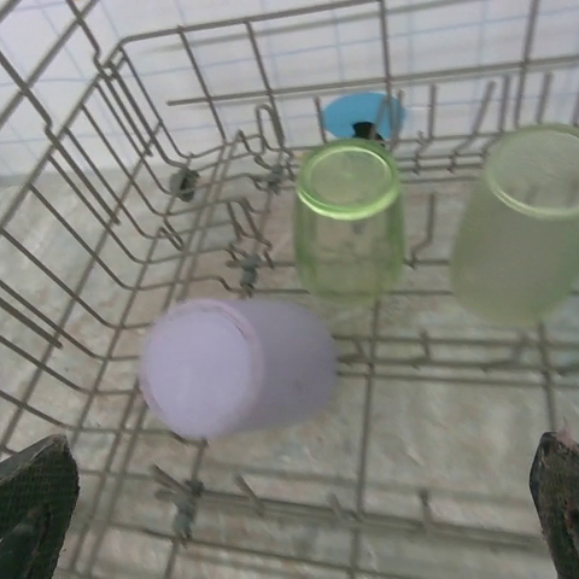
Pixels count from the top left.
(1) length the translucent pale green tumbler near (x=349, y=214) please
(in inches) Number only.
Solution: 4.4
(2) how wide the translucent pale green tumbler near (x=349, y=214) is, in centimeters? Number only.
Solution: 6.9
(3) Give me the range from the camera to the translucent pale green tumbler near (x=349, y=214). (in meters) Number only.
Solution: 0.275
